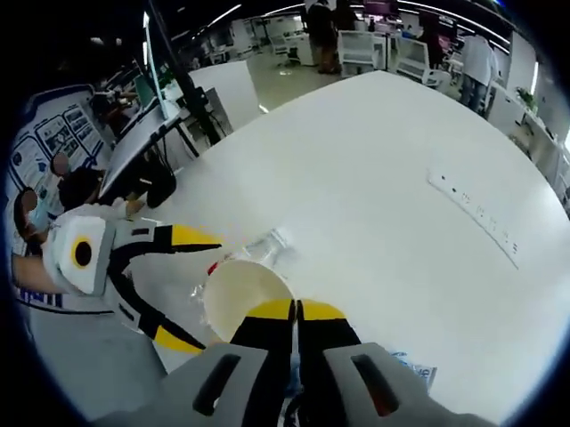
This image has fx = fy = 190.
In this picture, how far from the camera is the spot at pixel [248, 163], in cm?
About 37.7 centimeters from the camera.
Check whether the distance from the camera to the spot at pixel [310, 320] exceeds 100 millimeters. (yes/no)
no
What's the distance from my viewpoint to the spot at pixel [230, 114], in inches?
Its depth is about 63.6 inches.
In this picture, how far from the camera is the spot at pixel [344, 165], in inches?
Somewhere near 12.9 inches.
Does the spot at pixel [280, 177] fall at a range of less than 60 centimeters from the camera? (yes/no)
yes
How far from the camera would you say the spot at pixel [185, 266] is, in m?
I'd estimate 0.274 meters.
